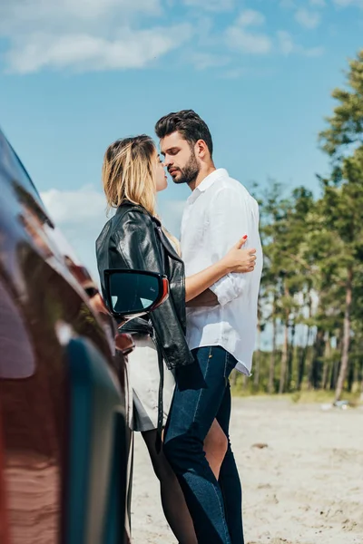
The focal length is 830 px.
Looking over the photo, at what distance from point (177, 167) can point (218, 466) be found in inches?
48.1

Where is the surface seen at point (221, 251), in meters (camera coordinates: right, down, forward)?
(0.15, -0.08, 3.16)

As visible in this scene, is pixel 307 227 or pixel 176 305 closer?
pixel 176 305

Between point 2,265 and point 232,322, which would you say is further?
point 232,322

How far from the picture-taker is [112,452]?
182 cm

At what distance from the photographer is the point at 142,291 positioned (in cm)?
218

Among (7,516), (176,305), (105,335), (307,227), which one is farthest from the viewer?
(307,227)

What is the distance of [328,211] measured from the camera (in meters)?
30.7

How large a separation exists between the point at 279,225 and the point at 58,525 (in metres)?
45.0

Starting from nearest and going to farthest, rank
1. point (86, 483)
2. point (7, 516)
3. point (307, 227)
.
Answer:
point (7, 516) → point (86, 483) → point (307, 227)

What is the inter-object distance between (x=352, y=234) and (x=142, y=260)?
93.7 ft

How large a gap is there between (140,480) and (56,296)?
20.9ft

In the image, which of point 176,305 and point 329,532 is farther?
point 329,532

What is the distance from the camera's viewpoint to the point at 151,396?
2949mm

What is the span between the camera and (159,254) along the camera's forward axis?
299cm

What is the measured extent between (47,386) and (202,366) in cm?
167

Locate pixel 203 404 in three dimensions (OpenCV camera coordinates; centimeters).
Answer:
(8, 49, 304)

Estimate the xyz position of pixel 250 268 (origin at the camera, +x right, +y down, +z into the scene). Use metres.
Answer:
(0.26, -0.01, 3.14)

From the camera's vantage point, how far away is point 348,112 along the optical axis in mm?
35469

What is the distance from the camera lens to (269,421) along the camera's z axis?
15.5 metres

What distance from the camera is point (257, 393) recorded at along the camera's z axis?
156 feet

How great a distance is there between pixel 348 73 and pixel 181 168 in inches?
1351

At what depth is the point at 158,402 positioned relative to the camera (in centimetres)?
295
